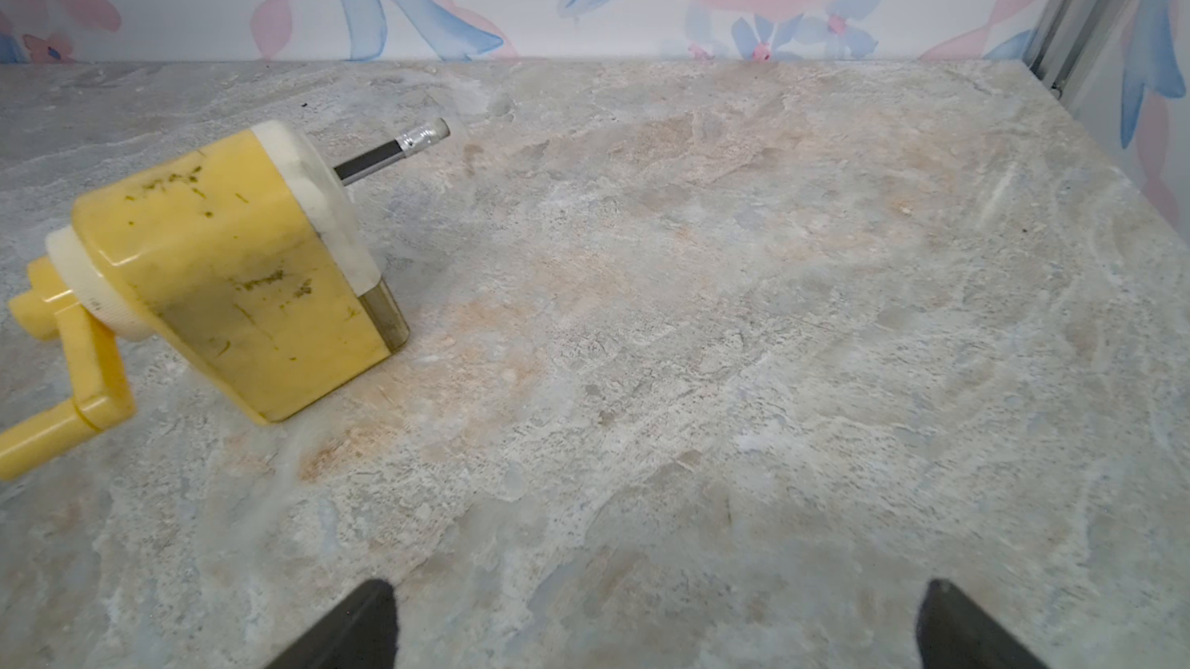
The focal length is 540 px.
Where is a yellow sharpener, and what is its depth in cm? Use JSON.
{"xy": [212, 253], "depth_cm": 15.5}
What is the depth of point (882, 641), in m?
0.157
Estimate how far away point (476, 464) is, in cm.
19.2
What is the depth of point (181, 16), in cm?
39.7
